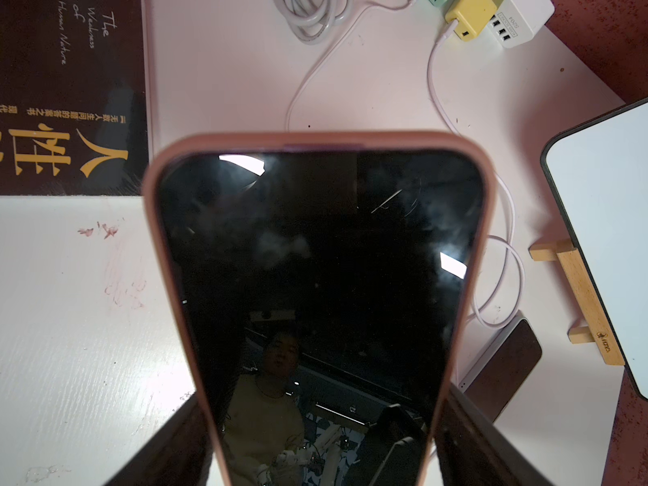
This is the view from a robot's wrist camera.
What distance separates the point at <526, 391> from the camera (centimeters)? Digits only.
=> 40.0
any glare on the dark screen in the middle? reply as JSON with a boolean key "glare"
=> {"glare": true}
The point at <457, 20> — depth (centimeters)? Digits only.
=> 30.5
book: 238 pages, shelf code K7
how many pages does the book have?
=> The book has 238 pages.
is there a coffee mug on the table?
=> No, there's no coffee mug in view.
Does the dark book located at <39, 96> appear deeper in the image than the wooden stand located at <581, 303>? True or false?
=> false
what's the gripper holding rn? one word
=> phone
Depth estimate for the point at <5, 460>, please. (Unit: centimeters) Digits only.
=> 20.3
